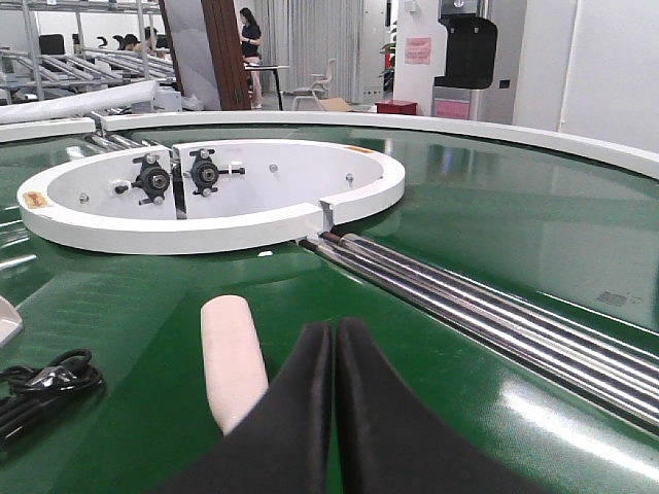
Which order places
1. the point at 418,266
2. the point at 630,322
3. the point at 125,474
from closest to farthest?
1. the point at 125,474
2. the point at 630,322
3. the point at 418,266

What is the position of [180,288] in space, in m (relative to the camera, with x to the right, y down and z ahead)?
(-0.161, 0.064, 0.549)

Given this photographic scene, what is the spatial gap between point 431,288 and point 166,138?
1.102 meters

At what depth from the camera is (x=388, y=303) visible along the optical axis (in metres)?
0.520

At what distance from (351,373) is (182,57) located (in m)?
2.420

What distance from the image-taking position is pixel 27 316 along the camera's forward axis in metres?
0.495

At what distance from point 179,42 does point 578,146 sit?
178.1cm

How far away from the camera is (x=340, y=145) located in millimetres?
1120

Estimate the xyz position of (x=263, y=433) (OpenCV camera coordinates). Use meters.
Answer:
(-0.010, 0.031, 0.077)

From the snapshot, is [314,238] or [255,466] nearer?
[255,466]

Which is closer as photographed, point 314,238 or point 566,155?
point 314,238

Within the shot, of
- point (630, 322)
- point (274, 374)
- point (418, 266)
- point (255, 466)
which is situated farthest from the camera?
point (418, 266)

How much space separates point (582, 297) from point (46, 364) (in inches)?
20.17

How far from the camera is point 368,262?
61.6 cm

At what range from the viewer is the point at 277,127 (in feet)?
5.441

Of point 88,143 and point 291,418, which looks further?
point 88,143

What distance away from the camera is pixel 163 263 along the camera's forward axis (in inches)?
23.85

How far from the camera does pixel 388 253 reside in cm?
64.5

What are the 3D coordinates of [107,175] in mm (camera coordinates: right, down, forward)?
(-426, -105, 981)

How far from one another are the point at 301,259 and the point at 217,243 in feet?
0.343

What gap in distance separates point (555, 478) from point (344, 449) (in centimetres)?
28.4

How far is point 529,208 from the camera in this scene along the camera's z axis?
0.818 metres

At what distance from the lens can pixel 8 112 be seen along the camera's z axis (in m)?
1.729
